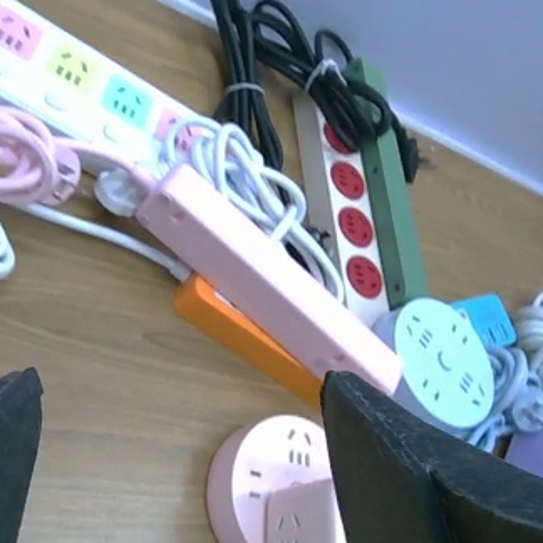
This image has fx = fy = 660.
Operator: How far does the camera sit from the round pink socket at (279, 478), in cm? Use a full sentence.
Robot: The z-distance from the camera to the round pink socket at (279, 478) is 39.8 centimetres.
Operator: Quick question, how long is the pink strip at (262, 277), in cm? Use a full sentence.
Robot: Physically, the pink strip at (262, 277) is about 19.5 centimetres in length.
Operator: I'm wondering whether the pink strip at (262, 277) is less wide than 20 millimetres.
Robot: no
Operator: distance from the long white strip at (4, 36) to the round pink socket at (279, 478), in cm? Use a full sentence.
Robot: The estimated distance from the round pink socket at (279, 478) to the long white strip at (4, 36) is 32.2 centimetres.
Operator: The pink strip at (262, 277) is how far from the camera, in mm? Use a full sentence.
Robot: The camera is separated from the pink strip at (262, 277) by 393 millimetres.
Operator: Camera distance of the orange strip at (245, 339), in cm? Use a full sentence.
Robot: The estimated depth of the orange strip at (245, 339) from the camera is 43.5 centimetres.
